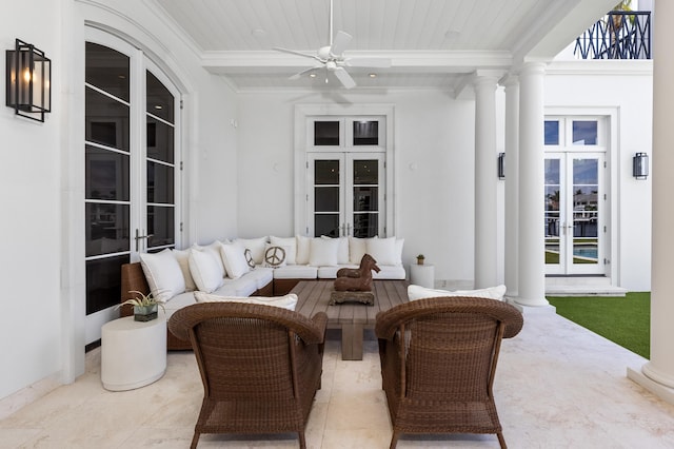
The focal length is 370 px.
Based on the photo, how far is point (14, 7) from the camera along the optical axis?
7.95 ft

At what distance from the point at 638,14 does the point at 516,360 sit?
6.26 metres

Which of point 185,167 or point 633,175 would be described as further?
point 633,175

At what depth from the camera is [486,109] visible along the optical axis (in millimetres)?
5262

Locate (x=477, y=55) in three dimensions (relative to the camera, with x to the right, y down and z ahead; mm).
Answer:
(1903, -2288, 5047)

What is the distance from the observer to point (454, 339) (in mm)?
1831

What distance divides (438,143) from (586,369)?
419 centimetres

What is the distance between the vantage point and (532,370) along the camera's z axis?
304cm

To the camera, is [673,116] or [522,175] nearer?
[673,116]

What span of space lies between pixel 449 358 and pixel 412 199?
4698mm

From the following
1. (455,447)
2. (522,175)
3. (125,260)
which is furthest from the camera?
(522,175)

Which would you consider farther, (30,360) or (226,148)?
(226,148)

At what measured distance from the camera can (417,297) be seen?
1.99 m

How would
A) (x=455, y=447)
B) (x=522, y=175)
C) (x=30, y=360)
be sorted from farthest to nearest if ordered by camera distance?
(x=522, y=175) > (x=30, y=360) > (x=455, y=447)

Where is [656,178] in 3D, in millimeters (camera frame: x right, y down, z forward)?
(2295, -329, 2678)

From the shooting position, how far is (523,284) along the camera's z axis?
479cm

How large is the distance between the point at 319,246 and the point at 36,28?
13.0 feet

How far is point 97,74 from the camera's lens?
326cm

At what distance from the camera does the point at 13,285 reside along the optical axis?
2424 mm

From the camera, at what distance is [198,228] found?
4957 millimetres

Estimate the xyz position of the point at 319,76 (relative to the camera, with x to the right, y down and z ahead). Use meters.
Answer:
(-0.27, -2.26, 5.69)

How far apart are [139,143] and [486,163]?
435 centimetres

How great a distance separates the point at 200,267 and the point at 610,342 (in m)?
4.17
